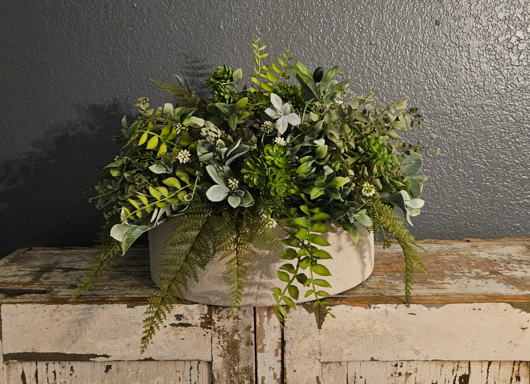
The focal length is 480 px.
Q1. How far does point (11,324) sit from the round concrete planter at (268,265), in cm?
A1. 41.4

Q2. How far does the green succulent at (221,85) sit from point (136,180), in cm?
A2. 19.3

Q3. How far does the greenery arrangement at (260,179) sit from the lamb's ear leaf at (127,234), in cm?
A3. 20.5

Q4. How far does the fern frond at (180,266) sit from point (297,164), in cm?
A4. 21.5

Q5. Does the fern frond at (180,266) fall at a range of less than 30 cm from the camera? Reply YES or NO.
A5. NO

